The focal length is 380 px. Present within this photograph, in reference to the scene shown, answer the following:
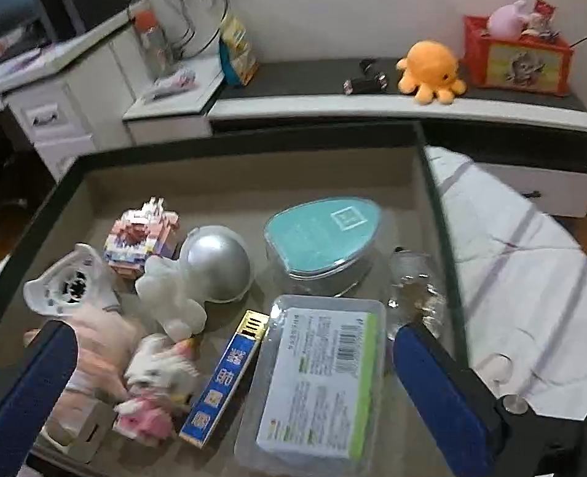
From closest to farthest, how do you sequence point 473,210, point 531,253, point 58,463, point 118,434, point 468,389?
point 468,389 < point 58,463 < point 118,434 < point 531,253 < point 473,210

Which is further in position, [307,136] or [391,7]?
[391,7]

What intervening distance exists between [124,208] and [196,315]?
16.6cm

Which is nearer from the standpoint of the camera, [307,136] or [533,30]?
[307,136]

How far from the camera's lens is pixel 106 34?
0.95 meters

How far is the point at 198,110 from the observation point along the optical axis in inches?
40.49

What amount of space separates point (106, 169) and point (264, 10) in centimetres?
107.9

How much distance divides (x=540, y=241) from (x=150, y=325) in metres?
0.27

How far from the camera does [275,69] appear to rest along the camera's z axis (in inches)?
46.85

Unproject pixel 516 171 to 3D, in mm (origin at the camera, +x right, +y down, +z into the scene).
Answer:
(644, -177, 935)

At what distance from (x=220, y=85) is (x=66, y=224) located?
3.184 feet

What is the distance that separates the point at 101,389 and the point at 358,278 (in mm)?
148

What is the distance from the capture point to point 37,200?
160.6cm

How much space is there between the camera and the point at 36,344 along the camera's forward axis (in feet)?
0.27

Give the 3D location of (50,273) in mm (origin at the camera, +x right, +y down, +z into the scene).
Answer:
(-152, 24, 203)

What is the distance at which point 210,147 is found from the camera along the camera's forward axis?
273 mm

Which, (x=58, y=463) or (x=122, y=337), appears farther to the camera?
(x=122, y=337)

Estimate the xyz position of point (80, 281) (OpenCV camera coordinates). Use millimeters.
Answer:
(-133, 29, 211)

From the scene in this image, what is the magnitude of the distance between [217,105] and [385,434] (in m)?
1.07

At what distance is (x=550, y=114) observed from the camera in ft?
2.73

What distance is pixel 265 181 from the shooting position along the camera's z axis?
28.6 centimetres

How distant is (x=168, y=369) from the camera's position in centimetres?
16.5

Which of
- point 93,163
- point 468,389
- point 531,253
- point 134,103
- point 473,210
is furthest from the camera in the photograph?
point 134,103
